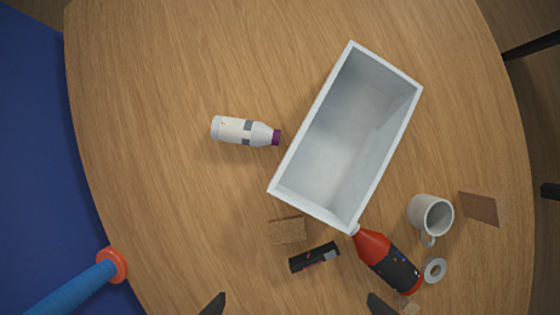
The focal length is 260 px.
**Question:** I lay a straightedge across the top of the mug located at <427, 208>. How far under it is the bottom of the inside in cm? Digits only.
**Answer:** 7

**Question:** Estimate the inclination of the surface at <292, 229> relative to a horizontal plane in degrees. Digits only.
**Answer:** 0

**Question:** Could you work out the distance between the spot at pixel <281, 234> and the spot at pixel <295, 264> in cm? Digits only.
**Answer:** 6

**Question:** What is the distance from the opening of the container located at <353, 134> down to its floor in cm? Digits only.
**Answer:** 10

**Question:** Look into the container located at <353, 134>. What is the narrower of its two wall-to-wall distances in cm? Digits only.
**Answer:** 13

